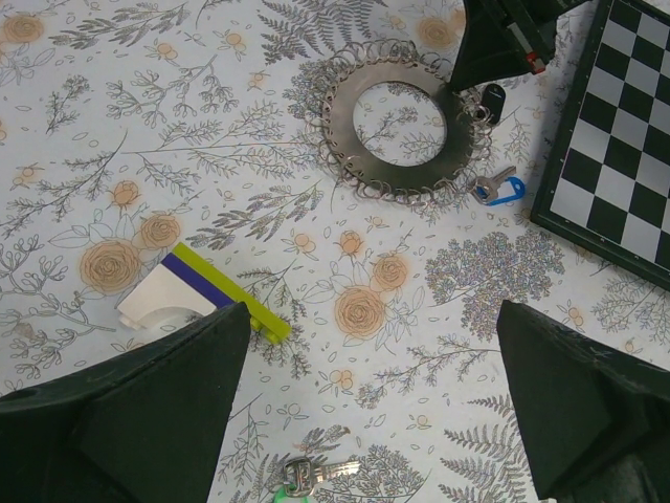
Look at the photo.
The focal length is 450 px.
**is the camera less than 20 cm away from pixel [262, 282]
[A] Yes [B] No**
B

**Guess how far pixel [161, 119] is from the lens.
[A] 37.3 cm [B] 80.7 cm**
A

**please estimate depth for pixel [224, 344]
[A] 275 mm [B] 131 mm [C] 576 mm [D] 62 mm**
B

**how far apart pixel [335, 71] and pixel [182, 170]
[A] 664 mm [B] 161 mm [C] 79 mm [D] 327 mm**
B

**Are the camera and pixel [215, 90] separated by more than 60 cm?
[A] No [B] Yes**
A

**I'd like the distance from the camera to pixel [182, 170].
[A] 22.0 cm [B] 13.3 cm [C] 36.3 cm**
C

